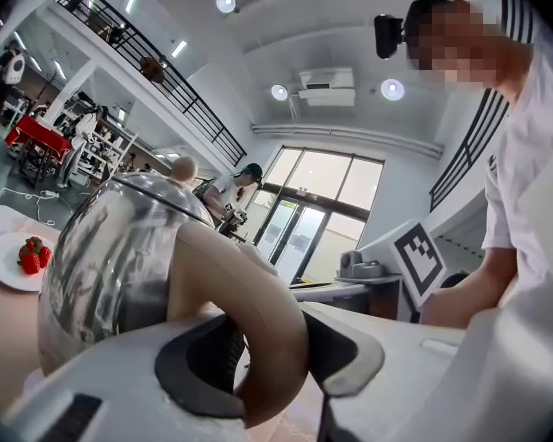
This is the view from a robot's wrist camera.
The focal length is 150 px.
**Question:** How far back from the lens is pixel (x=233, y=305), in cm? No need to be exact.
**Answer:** 7 cm

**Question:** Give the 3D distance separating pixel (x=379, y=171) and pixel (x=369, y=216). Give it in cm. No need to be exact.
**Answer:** 146 cm

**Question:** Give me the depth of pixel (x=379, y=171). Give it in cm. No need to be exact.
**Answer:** 363 cm

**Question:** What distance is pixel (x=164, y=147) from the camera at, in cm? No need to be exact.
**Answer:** 422 cm

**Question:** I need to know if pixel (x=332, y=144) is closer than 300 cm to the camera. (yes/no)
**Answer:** no

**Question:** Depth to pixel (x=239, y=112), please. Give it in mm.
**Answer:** 4546 mm

